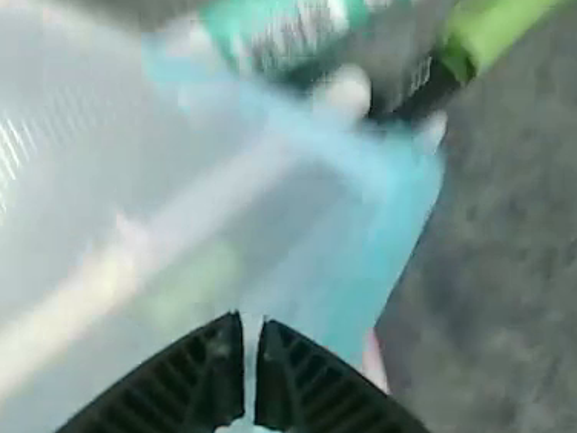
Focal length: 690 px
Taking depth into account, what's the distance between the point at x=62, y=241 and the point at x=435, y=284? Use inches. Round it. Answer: 4in
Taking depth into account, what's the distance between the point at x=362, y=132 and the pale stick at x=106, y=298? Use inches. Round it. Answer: 3in
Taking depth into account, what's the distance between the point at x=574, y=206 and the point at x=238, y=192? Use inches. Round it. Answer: 4in
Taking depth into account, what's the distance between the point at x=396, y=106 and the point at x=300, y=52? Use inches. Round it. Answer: 1in
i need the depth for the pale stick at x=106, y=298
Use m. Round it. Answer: 0.17m
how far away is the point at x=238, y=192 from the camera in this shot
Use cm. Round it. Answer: 17cm
